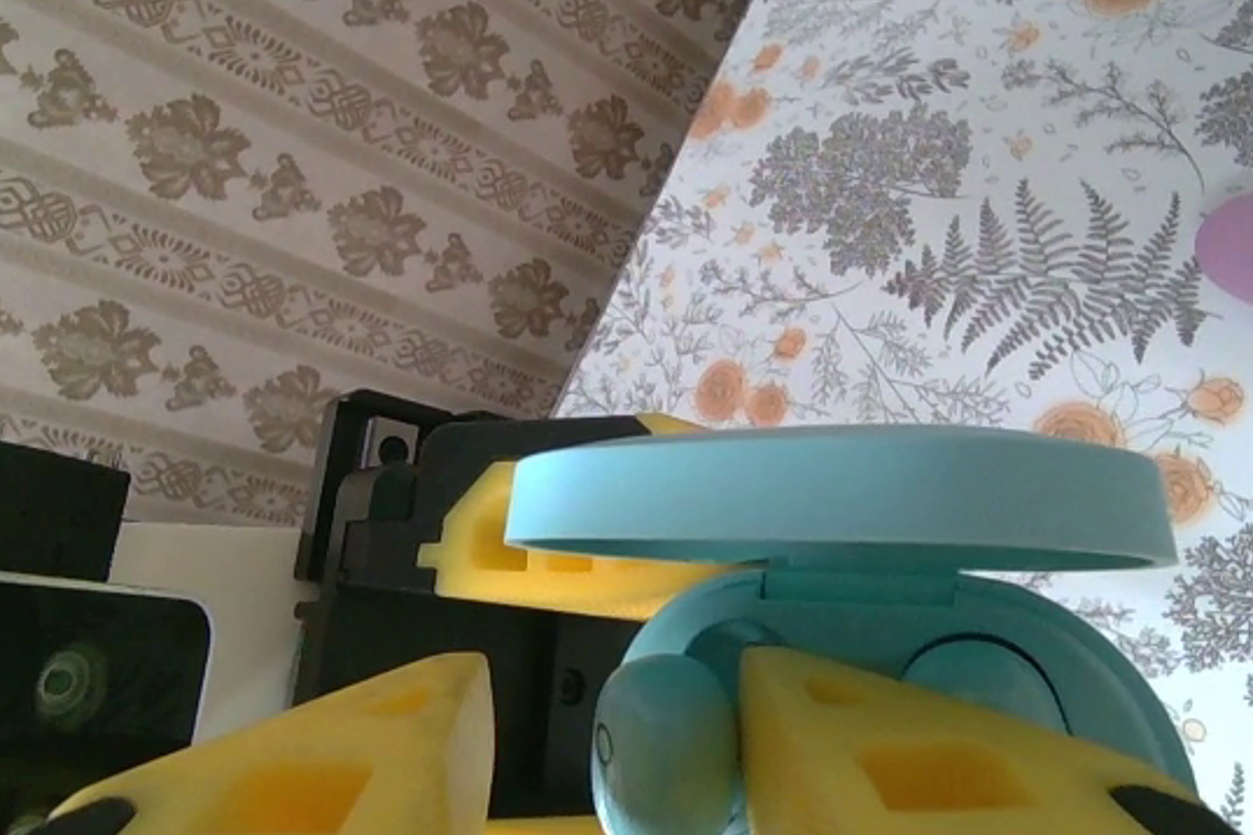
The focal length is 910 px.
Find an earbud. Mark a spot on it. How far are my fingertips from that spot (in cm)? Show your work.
Where the fingertips would meet: at (615, 691), depth ≈ 9.3 cm
Earbud: at (668, 766), depth ≈ 8.6 cm
Forward = object depth - fingertip depth = 8.6 - 9.3 = -0.7 cm
Right of the fingertips ≈ 0.5 cm
Down from the fingertips ≈ 0.5 cm
Distance = √(forward² + right² + down²) = √((-0.7)² + 0.5² + 0.5²) = 1.0 cm
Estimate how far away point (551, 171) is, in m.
0.710
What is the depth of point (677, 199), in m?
0.661
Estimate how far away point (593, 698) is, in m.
0.159
